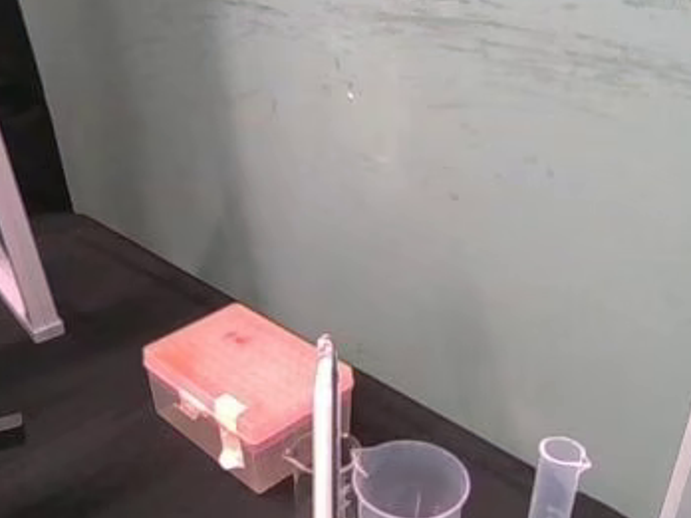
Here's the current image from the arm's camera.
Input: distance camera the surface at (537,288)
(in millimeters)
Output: It's about 779 mm away.
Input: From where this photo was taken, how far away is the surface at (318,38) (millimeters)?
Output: I'd say 868 mm.
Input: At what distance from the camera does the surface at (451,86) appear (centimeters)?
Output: Around 76.5 cm.
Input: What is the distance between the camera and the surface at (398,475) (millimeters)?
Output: Maybe 407 mm.
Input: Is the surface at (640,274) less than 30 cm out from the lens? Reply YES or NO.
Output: NO.
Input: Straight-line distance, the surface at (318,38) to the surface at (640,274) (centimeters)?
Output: It comes to 41.3 cm.
